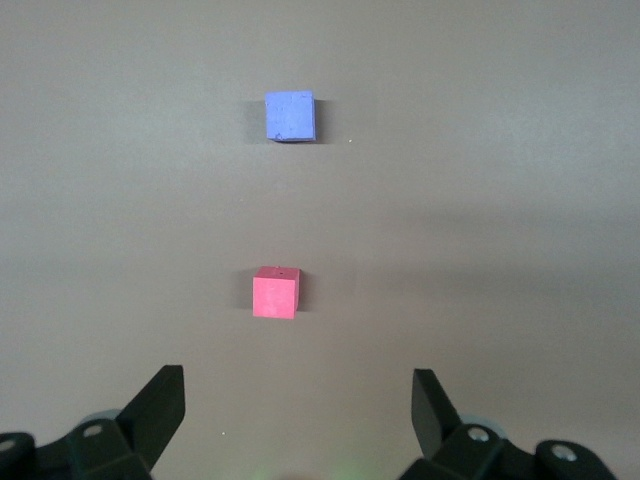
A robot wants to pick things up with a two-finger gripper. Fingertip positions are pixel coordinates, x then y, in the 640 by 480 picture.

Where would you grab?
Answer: [[262, 119], [323, 118]]

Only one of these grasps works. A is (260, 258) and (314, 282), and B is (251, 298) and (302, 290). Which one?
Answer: B

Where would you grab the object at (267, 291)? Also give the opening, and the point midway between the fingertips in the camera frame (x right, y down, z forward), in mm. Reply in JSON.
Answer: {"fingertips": [[250, 289], [303, 293]], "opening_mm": 79, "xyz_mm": [-69, 71, 581]}

